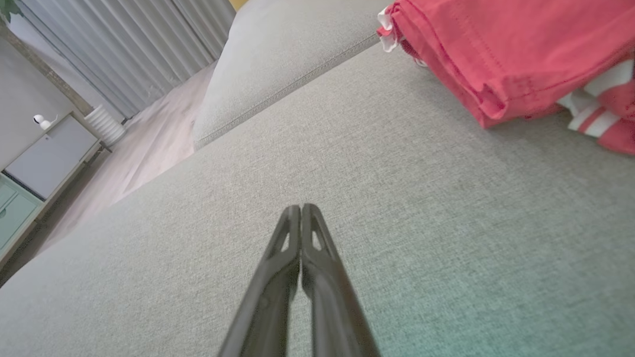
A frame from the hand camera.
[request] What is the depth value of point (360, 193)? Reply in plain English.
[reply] 19.0 cm, roughly.
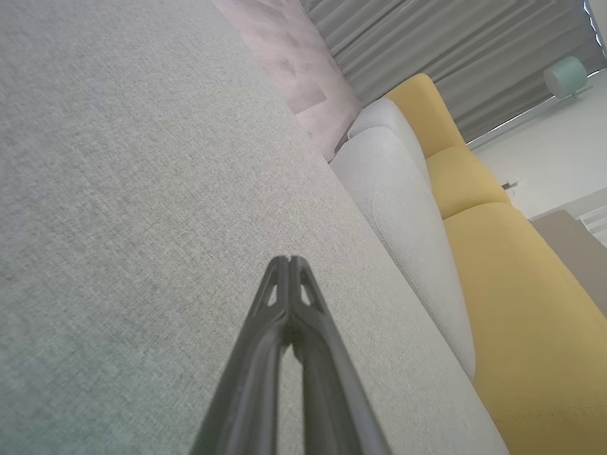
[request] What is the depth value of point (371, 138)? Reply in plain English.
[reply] 131.1 cm, roughly.
